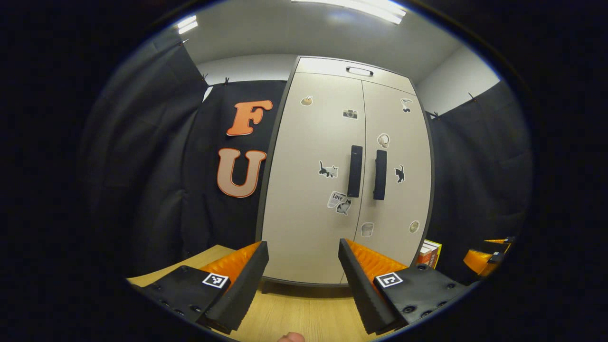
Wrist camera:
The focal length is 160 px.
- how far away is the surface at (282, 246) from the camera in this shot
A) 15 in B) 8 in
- A) 15 in
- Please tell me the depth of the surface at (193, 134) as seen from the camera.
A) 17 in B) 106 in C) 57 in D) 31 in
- D) 31 in
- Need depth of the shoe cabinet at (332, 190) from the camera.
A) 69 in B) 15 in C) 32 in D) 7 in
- B) 15 in
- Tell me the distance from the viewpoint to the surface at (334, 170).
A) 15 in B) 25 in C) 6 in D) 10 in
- A) 15 in
